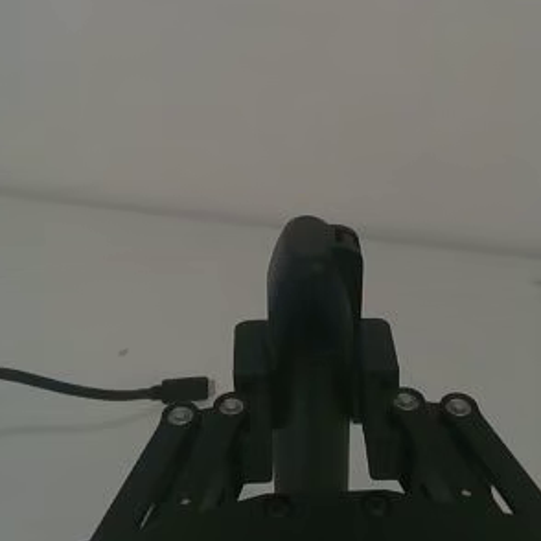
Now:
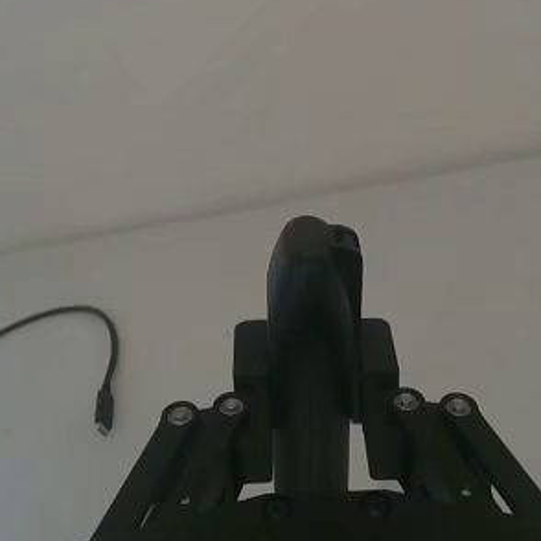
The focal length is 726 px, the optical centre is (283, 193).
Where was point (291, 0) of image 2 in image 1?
out of view
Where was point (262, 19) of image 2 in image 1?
[135, 0]
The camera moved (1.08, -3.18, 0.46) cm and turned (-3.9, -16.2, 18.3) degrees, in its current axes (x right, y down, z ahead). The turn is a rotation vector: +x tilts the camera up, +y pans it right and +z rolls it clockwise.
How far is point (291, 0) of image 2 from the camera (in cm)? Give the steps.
In image 1: out of view, so can't triangulate
Depth: about 51.0 cm
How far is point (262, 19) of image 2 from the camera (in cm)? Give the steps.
In image 1: (135, 0)
Lens distortion: small
Corrected for the turn = (135, 0) rotated by (3.9, 16.2, -18.3) degrees = (278, -23)
Shift in y = -23 - 19 = -42 px
Pixels from centre = -23 - 193 = -216 px
Depth = (focal length * move down - pixels from centre * move ahead) / shift = (726 * (-3.18) - (-216) * 0.46) / (-42) = (-2308.68 - (-99.36)) / (-42) = -2209.32 / (-42) = 52.6 cm
